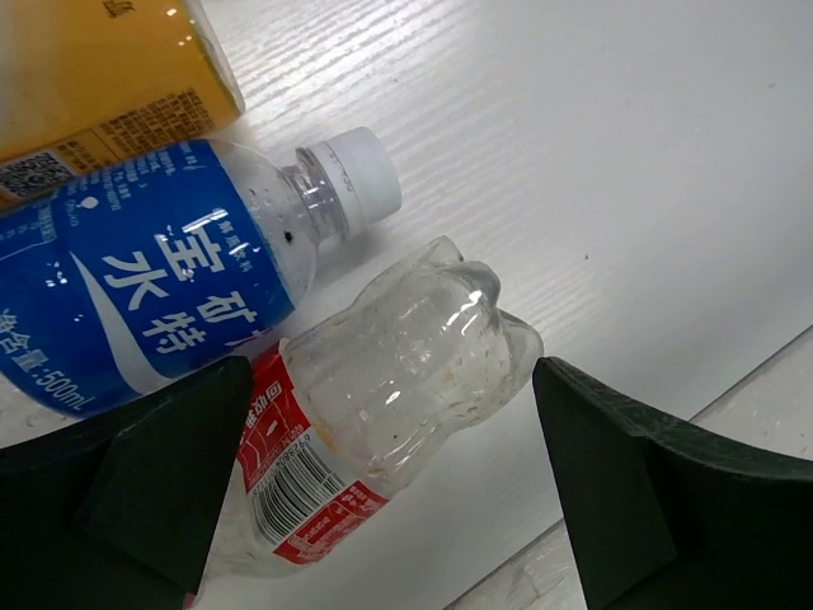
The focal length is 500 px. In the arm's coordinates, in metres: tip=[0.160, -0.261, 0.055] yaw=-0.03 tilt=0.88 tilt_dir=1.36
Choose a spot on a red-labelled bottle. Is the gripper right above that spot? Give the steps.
Red-labelled bottle: pixel (382, 393)
Spot straight below the gripper: (390, 366)
Error right in the image ≈ -0.004 m
Error up in the image ≈ -0.006 m
Image right, in the arm's axes = (cos(yaw), sin(yaw)) = (cos(-0.03), sin(-0.03)) = (1.000, -0.030)
Image up, in the arm's axes = (-sin(yaw), cos(yaw)) = (0.030, 1.000)
Move = error right · image right + error up · image up = -0.004 · (1.000, -0.030) + (-0.006) · (0.030, 1.000) = (-0.004, -0.006) m
New position = tip + move = (0.160, -0.261) + (-0.004, -0.006) = (0.156, -0.267) m
Distance to move = √((-0.004)² + (-0.006)²) = 0.007 m
Lined up (within 0.02 m)? 0.007 < 0.02, so yes
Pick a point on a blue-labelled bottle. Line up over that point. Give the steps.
Blue-labelled bottle: pixel (153, 286)
Spot straight below the gripper: (390, 366)
Error right in the image ≈ -0.062 m
Error up in the image ≈ 0.024 m
Image right, in the arm's axes = (cos(yaw), sin(yaw)) = (cos(-0.03), sin(-0.03)) = (1.000, -0.030)
Image up, in the arm's axes = (-sin(yaw), cos(yaw)) = (0.030, 1.000)
Move = error right · image right + error up · image up = -0.062 · (1.000, -0.030) + 0.024 · (0.030, 1.000) = (-0.061, 0.026) m
New position = tip + move = (0.160, -0.261) + (-0.061, 0.026) = (0.099, -0.235) m
Distance to move = √((-0.061)² + 0.026²) = 0.066 m
Lined up already (within 0.02 m)? 0.066 ≥ 0.02, so no
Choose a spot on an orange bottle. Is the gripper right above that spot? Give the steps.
Orange bottle: pixel (102, 76)
Spot straight below the gripper: (390, 366)
Error right in the image ≈ -0.072 m
Error up in the image ≈ 0.075 m
Image right, in the arm's axes = (cos(yaw), sin(yaw)) = (cos(-0.03), sin(-0.03)) = (1.000, -0.030)
Image up, in the arm's axes = (-sin(yaw), cos(yaw)) = (0.030, 1.000)
Move = error right · image right + error up · image up = -0.072 · (1.000, -0.030) + 0.075 · (0.030, 1.000) = (-0.070, 0.077) m
New position = tip + move = (0.160, -0.261) + (-0.070, 0.077) = (0.090, -0.184) m
Distance to move = √((-0.070)² + 0.077²) = 0.104 m
Lined up (within 0.02 m)? 0.104 ≥ 0.02, so no
